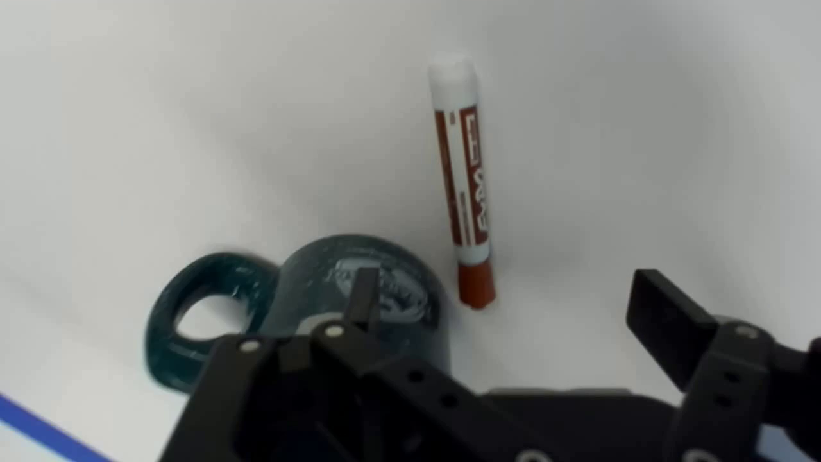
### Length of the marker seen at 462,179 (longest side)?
About 12.5 cm.

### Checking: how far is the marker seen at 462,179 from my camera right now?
About 21.9 cm.

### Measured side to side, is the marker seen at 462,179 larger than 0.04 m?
No.

